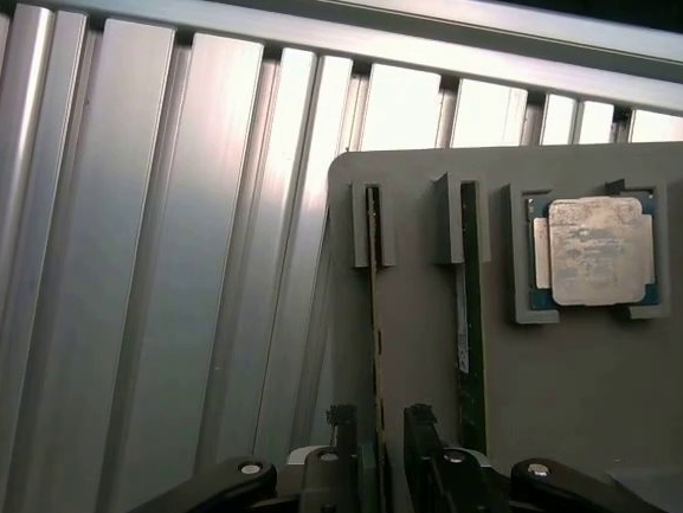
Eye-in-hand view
what is distance of the surface at x=527, y=356 to the camera Answer: approximately 196 mm
From the camera, how far is the surface at x=234, y=239? Answer: approximately 205 mm
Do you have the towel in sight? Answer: no
